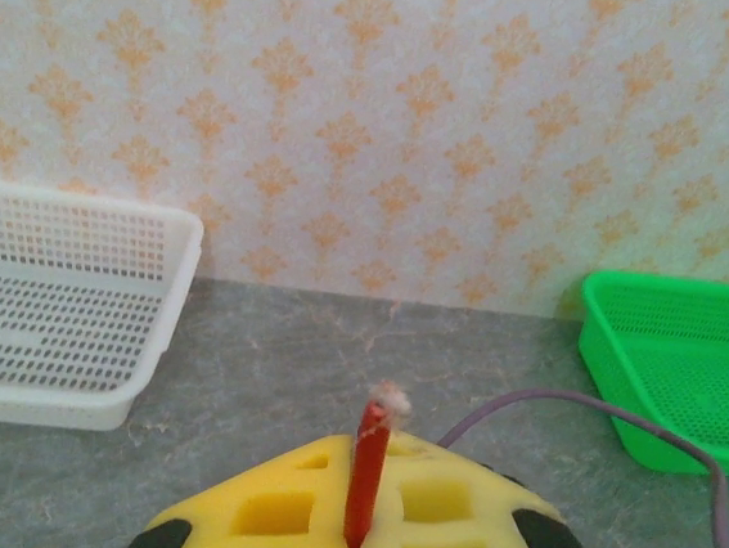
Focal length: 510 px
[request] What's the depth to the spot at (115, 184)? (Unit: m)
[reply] 0.561 metres
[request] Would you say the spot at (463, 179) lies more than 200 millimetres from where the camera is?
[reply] Yes
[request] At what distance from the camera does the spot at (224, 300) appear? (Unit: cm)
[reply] 62.9 centimetres
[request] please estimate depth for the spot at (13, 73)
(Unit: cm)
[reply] 47.8 centimetres
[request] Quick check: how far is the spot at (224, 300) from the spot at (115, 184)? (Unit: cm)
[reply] 18.3 centimetres
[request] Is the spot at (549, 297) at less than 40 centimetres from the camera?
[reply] No
